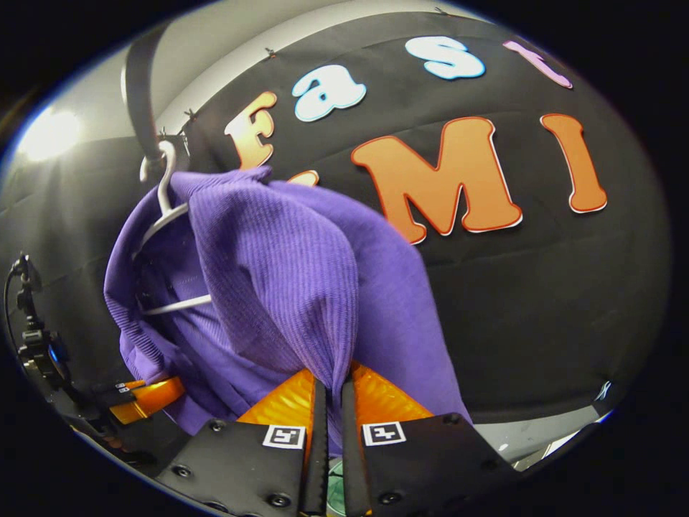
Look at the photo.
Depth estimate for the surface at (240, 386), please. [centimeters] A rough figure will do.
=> Approximately 22 cm.
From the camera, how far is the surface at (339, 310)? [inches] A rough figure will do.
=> Its depth is about 4 in.
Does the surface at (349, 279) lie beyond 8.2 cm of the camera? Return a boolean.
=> True
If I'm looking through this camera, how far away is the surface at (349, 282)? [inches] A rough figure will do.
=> Maybe 4 in.
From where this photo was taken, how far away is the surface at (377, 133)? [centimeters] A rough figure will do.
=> I'd estimate 52 cm.
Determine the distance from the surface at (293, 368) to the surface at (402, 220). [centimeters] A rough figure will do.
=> Straight line: 52 cm.
